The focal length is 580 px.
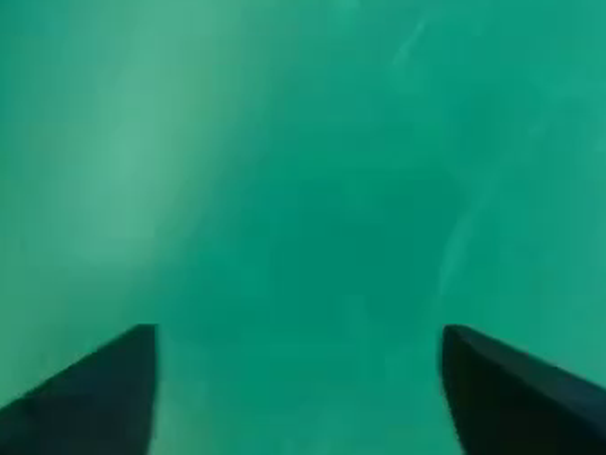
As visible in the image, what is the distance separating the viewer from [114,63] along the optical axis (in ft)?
0.508

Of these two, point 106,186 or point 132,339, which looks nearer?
point 132,339

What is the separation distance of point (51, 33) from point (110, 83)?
21 mm

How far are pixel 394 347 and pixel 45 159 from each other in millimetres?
109

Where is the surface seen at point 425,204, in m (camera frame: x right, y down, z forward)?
(0.034, -0.006, 0.168)

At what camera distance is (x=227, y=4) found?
0.525 ft

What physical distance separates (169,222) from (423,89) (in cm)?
8.0

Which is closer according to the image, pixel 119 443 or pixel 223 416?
pixel 119 443

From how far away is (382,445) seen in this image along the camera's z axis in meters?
0.166

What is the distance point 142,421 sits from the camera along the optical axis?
9.1cm

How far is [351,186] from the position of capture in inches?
6.50

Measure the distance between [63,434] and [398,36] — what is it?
140mm

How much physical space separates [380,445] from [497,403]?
0.279ft

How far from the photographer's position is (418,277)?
16.8 centimetres

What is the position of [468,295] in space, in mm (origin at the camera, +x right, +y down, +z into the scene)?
(46, 20, 170)

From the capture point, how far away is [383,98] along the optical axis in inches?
6.56

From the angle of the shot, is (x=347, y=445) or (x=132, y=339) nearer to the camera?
(x=132, y=339)

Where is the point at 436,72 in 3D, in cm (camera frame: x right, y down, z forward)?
(3.7, -4.3, 16.9)

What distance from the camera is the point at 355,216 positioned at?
16.5 centimetres

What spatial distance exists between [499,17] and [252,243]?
0.094m

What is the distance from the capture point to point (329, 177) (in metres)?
0.164
